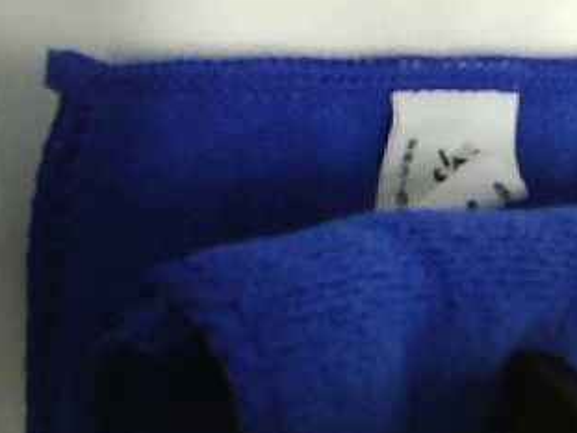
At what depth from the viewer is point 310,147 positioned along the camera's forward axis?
0.140 meters

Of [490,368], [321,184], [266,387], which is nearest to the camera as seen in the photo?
[266,387]

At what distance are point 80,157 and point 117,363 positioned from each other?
0.030 metres

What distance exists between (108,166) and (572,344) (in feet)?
0.222

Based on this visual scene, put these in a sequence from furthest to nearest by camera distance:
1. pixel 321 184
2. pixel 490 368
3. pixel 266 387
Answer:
pixel 321 184 → pixel 490 368 → pixel 266 387

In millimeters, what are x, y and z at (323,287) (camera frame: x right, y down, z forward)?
(4, 8, 107)

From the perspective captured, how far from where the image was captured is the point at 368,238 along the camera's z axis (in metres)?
0.116

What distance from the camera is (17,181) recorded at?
124 millimetres

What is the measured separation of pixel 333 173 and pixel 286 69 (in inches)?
0.71

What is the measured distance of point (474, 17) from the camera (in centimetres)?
15.5

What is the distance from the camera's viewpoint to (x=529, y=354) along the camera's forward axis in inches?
4.77

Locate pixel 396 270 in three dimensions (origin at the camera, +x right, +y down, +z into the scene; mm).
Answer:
(13, 7, 113)

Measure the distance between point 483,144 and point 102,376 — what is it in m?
0.078

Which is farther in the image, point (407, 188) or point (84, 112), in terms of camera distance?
point (407, 188)

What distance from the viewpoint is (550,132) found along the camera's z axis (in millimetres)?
161

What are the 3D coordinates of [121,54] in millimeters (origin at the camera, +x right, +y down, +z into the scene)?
(-24, -23, 129)

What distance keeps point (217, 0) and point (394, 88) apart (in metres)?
0.032

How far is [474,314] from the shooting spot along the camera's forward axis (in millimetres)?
118

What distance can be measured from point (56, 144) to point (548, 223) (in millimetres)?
71

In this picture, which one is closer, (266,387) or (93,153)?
(266,387)

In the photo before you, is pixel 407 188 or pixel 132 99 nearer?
pixel 132 99

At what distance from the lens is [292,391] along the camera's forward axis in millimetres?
98

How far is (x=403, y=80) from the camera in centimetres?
14.6
